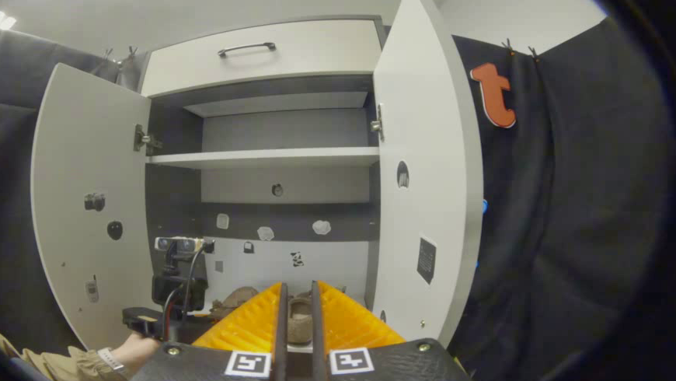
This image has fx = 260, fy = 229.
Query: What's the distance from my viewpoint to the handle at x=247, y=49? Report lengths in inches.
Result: It's roughly 15.0in from the lens.
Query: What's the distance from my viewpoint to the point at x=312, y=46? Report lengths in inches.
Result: It's roughly 15.0in from the lens.
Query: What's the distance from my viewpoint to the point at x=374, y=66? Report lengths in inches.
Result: It's roughly 14.8in from the lens.
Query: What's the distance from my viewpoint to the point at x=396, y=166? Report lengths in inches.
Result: It's roughly 11.8in from the lens.
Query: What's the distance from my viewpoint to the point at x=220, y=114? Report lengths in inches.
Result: It's roughly 25.2in from the lens.
